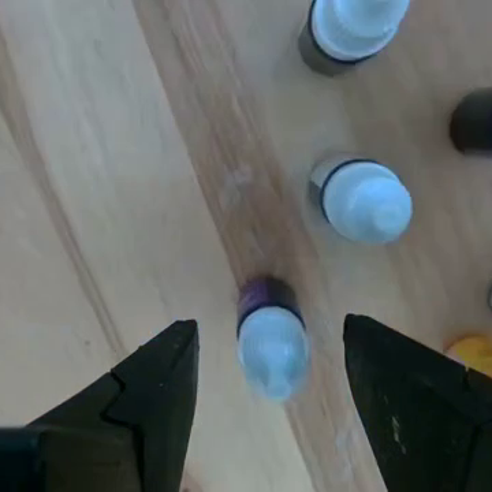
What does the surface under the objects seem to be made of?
It seems to be made of wood, with a visible grain.

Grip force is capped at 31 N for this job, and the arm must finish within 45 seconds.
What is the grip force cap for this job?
31 N

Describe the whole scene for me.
A wrist camera looks down at a light wooden surface with several small containers that have pale, translucent tops. One has a purple body and sits near the two black gripper jaws at the bottom of the view. A dark object and something yellow are partly in view on the right.

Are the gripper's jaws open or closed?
The jaws are open, with a gap between them.

